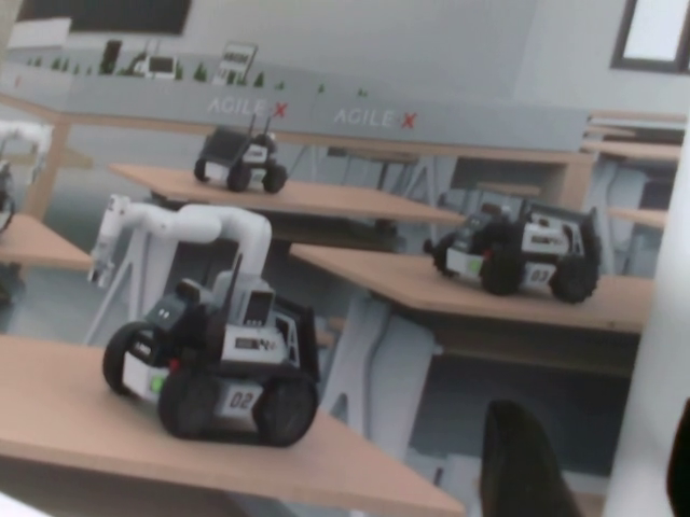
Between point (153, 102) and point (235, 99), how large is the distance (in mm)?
27

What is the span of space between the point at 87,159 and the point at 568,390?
0.479 ft

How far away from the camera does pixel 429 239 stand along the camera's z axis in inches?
5.82

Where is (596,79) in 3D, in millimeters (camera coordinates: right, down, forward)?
(53, -41, 138)

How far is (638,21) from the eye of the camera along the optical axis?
5.35 inches

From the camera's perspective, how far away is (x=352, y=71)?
16.3 cm

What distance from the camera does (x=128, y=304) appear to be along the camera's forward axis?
176 mm

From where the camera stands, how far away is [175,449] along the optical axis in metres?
0.16

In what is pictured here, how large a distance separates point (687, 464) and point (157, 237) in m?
0.13

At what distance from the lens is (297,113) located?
16.7 cm

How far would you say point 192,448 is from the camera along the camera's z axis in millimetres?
162

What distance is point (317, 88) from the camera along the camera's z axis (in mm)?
166

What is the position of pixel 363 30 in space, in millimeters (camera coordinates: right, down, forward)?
(5, -60, 163)

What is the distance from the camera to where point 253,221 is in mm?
166

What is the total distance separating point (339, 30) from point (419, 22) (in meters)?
0.02

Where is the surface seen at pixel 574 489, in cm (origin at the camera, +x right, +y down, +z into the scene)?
(4.5, 4.2, 12.8)

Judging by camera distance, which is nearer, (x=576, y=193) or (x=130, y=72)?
(x=576, y=193)

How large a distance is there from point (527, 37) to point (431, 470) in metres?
0.10

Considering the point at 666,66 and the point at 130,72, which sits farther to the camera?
the point at 130,72

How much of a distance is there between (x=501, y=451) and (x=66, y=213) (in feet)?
0.48
